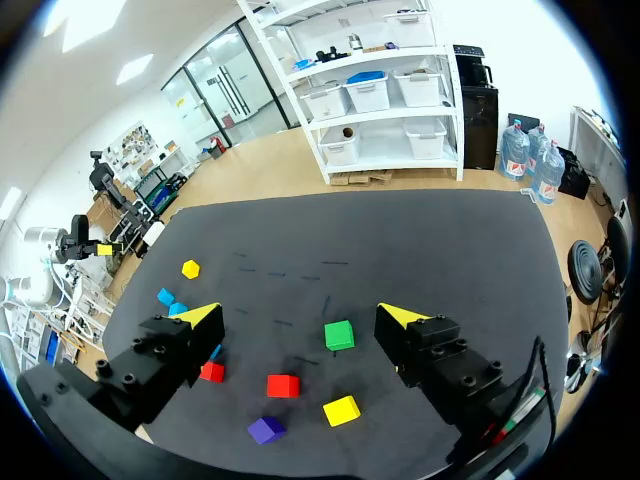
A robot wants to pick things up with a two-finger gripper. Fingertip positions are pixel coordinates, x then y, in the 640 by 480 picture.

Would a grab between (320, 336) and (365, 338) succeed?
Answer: Yes

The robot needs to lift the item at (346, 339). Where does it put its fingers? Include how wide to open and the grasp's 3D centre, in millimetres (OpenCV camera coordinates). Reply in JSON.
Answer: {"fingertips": [[322, 341], [361, 333]], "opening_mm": 52, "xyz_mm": [46, 135, 246]}

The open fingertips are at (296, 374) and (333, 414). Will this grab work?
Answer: No

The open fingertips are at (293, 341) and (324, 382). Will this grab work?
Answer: No

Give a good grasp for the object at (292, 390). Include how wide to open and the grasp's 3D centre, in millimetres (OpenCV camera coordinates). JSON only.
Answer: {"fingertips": [[275, 403], [297, 368]], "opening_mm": 62, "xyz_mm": [-26, 201, 222]}

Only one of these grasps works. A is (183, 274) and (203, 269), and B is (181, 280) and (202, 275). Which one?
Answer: A

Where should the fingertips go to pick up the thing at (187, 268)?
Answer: [[188, 286], [198, 258]]

